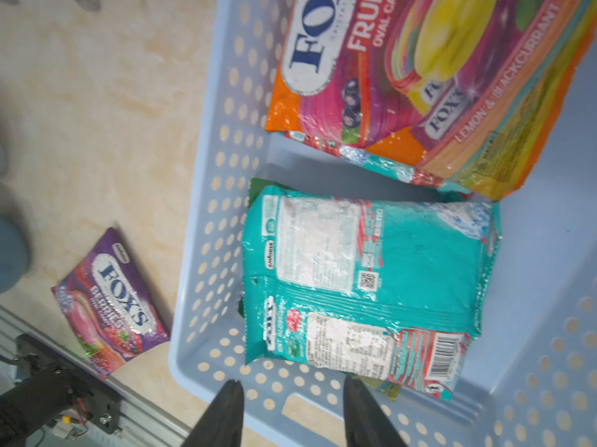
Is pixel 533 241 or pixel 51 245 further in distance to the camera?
pixel 51 245

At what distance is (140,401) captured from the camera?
340mm

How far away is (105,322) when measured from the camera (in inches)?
11.60

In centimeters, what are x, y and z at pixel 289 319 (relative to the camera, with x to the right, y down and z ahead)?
(-0.6, 6.5, 18.1)

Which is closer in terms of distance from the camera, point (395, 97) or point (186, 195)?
point (395, 97)

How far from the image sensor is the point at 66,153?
0.30 m

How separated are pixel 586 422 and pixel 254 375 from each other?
8.04 inches

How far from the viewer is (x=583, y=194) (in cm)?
16.3

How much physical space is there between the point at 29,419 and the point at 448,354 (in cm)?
49.1

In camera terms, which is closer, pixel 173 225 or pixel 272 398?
pixel 272 398

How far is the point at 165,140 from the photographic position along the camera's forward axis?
25.4 cm

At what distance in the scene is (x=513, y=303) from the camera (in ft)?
0.61

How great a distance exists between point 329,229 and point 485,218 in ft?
0.29

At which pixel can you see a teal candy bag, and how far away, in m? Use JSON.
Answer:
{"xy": [369, 269], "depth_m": 0.159}

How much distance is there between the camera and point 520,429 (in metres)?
0.17

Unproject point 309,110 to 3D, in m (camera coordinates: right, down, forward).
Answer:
(0.007, -0.064, 0.161)

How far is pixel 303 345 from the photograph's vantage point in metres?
0.18

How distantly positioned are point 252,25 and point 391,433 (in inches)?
7.08
